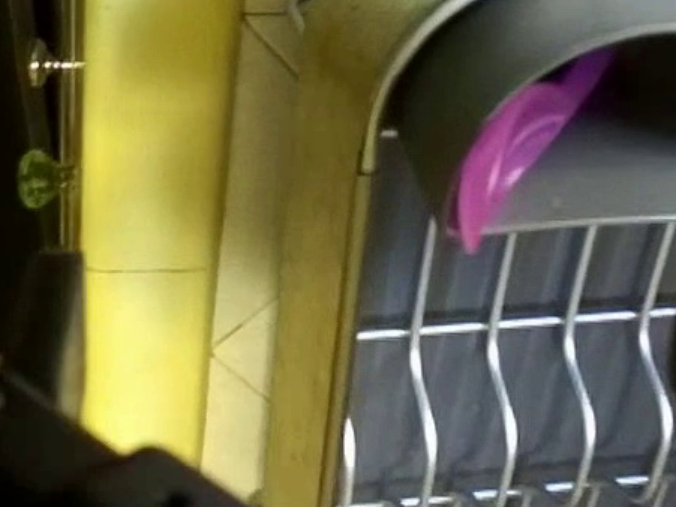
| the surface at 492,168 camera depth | 25.9 cm |
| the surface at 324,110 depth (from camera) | 31.1 cm |
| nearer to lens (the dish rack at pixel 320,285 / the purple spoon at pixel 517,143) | The purple spoon |
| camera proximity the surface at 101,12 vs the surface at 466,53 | The surface at 466,53 |
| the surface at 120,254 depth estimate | 41.8 cm |
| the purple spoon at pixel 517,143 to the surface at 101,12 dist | 16.3 cm |
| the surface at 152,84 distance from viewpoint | 38.1 cm |
